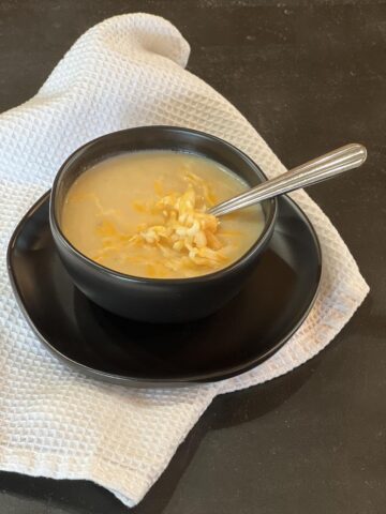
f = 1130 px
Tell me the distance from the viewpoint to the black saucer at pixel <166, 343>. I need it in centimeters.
68.7 cm
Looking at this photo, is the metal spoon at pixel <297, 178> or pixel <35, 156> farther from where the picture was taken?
pixel <35, 156>
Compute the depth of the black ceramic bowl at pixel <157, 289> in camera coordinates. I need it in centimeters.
64.5 cm
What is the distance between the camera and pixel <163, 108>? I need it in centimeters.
82.6 cm
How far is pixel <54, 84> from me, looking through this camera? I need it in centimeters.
85.2 cm
